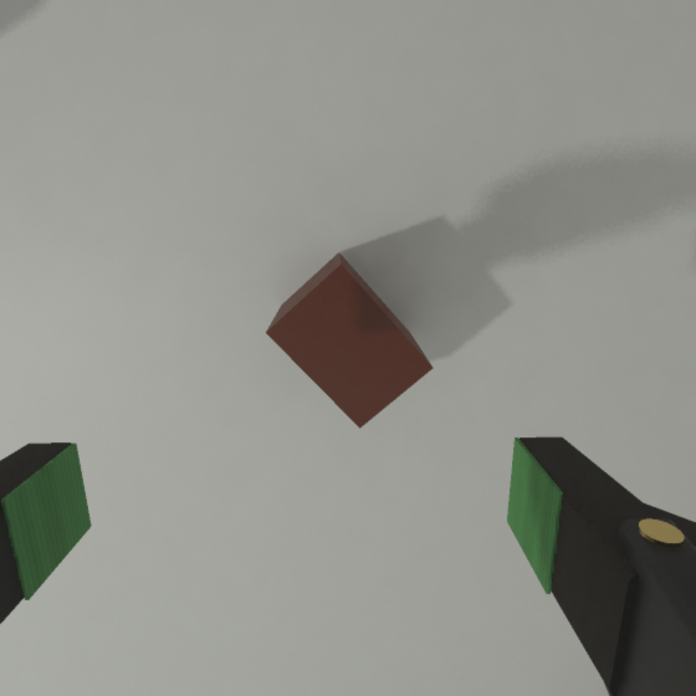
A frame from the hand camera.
<question>What's the distance from my viewpoint to the surface at (16, 175)? In millimeters, please. Number only.</question>
<answer>186</answer>
<question>Let me know the depth of the block located at (348, 342). In millimeters, please. Number only.</question>
<answer>158</answer>
<question>From where the camera is, is the surface at (347, 326) the more distant one compared to the surface at (485, 109)? Yes or no?</question>
<answer>No</answer>
<question>At what distance from the camera does the surface at (142, 677) appear? In millimeters, please. Number only.</question>
<answer>263</answer>
